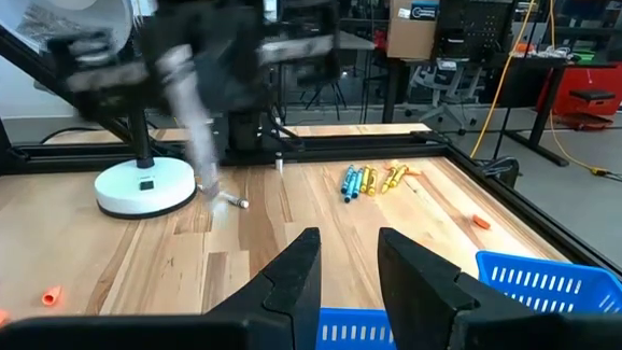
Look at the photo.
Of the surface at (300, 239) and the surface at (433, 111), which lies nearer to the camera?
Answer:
surface at (300, 239)
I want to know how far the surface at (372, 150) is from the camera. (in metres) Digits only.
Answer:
0.62
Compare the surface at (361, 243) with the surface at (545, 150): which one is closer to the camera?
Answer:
surface at (361, 243)
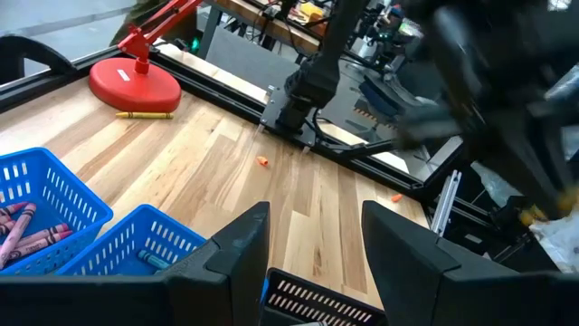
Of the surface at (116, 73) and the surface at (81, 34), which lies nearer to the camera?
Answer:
surface at (116, 73)
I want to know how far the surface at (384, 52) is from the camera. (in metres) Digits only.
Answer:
1.65
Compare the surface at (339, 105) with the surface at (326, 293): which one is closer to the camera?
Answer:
surface at (326, 293)
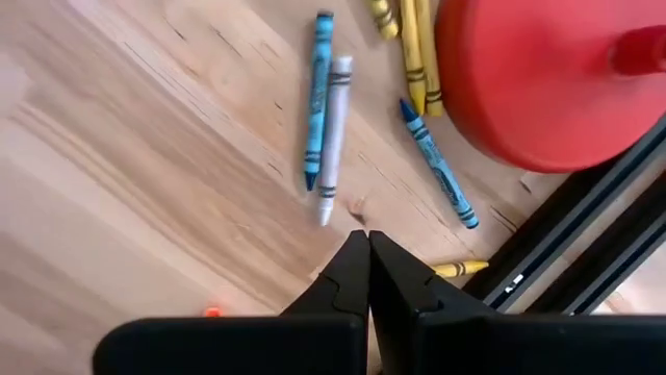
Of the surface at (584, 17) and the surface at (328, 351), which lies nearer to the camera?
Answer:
surface at (328, 351)
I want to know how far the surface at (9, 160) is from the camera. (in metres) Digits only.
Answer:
0.17
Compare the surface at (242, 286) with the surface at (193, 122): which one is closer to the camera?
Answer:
surface at (193, 122)
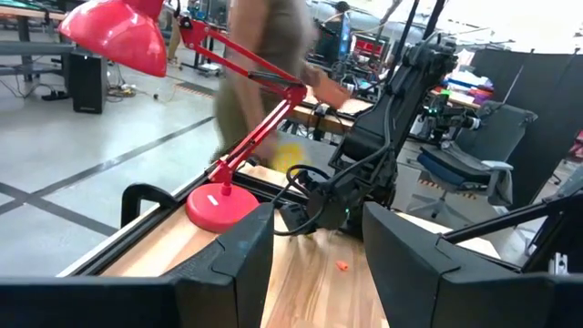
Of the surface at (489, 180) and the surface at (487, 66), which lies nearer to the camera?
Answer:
surface at (489, 180)
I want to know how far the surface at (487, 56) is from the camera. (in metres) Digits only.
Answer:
3.98
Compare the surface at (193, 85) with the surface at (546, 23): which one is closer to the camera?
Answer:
surface at (546, 23)
